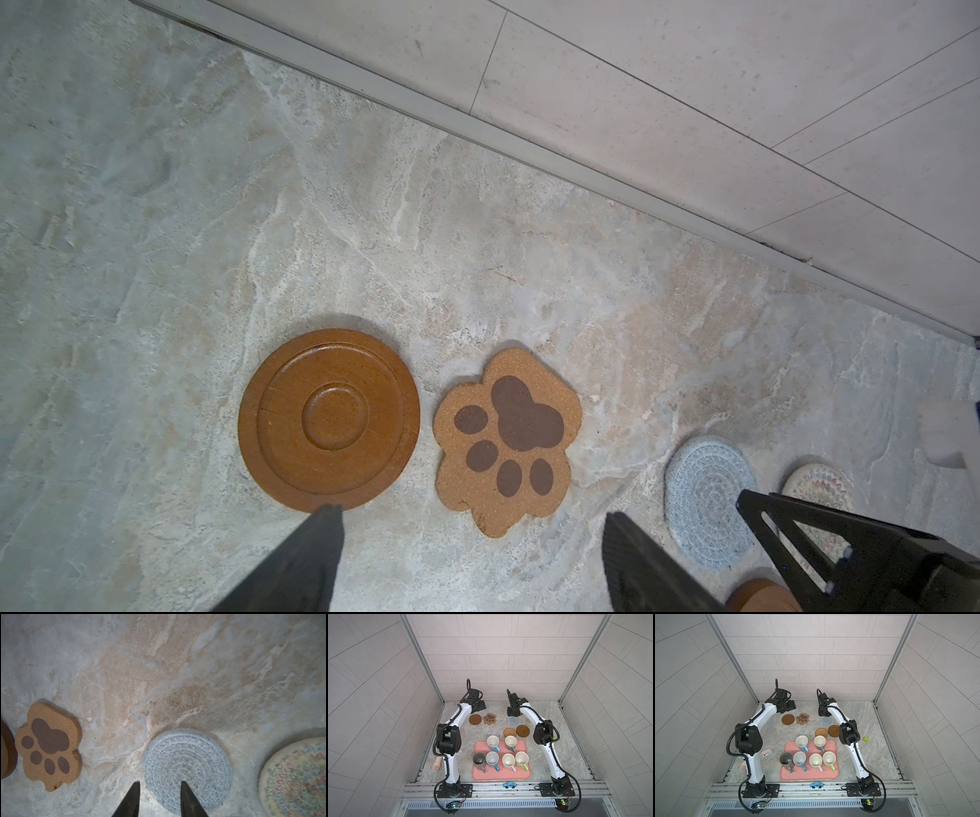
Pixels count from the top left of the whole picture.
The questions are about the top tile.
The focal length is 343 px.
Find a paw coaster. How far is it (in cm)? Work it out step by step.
Location: (507, 440)
Endpoints: (450, 509), (562, 382)
Size in the image = √((562 - 450)² + (509 - 382)²) = 169 px
Physical size ≈ 12.1 cm
Distance from the camera = focal length × physical size / size in the image = 343 × 12.1 / 169 = 24.6 cm
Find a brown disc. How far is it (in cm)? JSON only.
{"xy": [329, 418], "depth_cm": 22.5}
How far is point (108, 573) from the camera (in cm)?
19.0
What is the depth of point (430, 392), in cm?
25.1
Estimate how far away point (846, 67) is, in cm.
22.1
